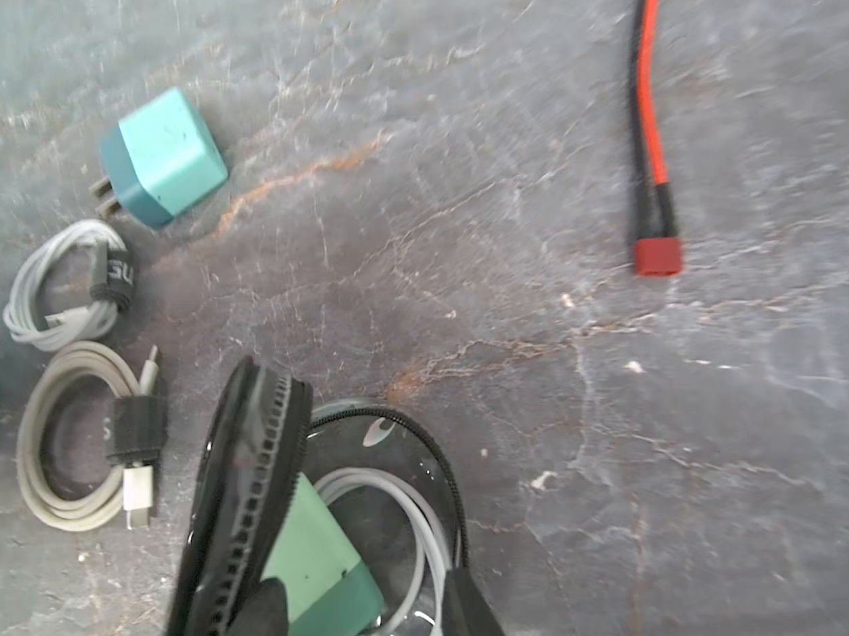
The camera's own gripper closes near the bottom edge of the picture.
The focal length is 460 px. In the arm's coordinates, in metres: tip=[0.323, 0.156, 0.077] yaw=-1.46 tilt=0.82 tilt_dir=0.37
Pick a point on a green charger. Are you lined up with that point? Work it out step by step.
Green charger: at (317, 543)
Going straight down, the gripper lands at: (412, 576)
Offset right in the image ≈ -0.023 m
Offset up in the image ≈ 0.011 m
Image right, in the arm's axes = (cos(yaw), sin(yaw)) = (cos(-1.46), sin(-1.46)) = (0.111, -0.994)
Image up, in the arm's axes = (-sin(yaw), cos(yaw)) = (0.994, 0.111)
Move = offset right * image right + offset up * image up = -0.023 * (0.111, -0.994) + 0.011 * (0.994, 0.111) = (0.008, 0.024) m
New position = tip + move = (0.323, 0.156) + (0.008, 0.024) = (0.331, 0.180) m
Length of the move = sqrt(0.008^2 + 0.024^2) = 0.025 m
Lined up (within 0.02 m)? 0.025 >= 0.02, so no
